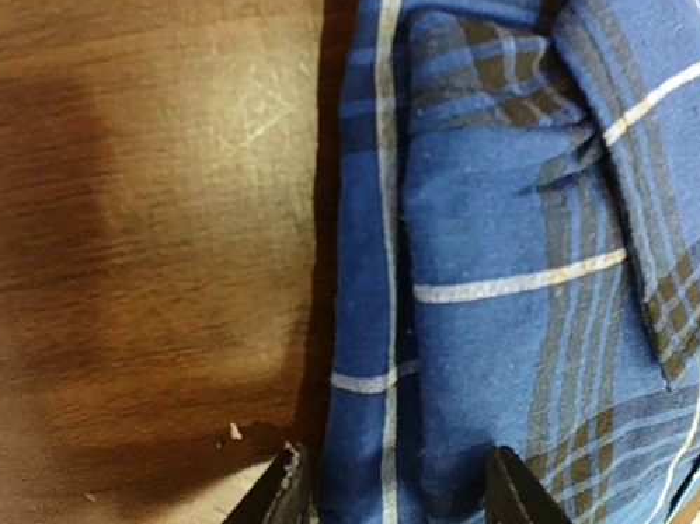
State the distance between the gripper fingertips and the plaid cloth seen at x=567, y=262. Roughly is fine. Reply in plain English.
Around 57mm, I'd say.
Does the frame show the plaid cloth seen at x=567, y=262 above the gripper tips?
Yes.
